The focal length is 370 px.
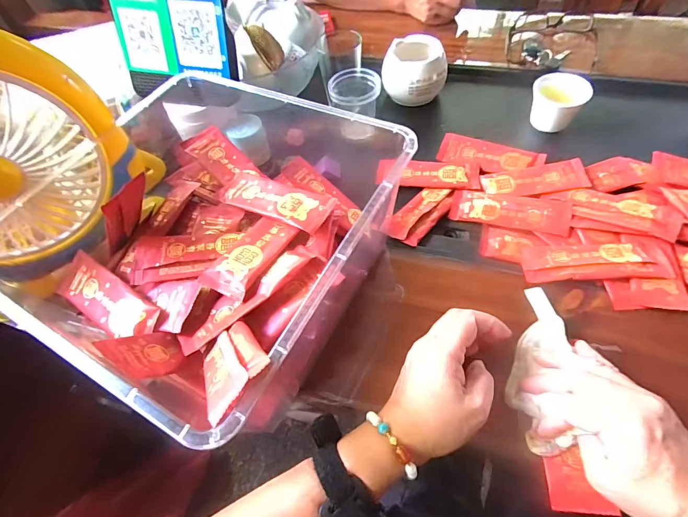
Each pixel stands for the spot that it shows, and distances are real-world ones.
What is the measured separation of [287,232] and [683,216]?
0.430 metres

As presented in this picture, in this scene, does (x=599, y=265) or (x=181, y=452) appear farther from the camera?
(x=181, y=452)

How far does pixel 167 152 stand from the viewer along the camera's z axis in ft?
1.913

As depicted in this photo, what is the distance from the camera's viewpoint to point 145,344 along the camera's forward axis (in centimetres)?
31.0

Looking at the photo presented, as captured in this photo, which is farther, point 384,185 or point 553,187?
point 553,187

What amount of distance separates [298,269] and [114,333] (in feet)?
0.590

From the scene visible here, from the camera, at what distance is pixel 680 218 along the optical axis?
0.407m

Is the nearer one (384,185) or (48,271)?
(384,185)

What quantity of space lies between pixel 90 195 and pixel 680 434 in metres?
0.654

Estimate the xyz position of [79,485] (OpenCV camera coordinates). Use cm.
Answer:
(-57.5, 49.3, 81.0)

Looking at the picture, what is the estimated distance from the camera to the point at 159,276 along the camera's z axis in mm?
355

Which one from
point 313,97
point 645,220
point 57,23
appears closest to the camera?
point 645,220

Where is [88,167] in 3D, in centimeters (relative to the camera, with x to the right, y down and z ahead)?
(-32.6, -11.6, 47.5)

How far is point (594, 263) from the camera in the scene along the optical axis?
394 mm

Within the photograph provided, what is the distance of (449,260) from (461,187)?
0.122m

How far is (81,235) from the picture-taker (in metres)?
0.441

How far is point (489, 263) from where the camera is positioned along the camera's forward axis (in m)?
0.424

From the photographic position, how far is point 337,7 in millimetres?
789

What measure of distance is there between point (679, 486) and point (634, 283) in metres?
0.203

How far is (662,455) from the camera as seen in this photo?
0.246 metres

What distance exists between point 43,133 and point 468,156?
1.682 feet

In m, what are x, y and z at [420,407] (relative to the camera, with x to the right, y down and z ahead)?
(0.059, 0.115, 0.288)

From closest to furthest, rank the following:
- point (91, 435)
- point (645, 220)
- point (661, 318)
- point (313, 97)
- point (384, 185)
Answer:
point (384, 185) < point (661, 318) < point (645, 220) < point (313, 97) < point (91, 435)
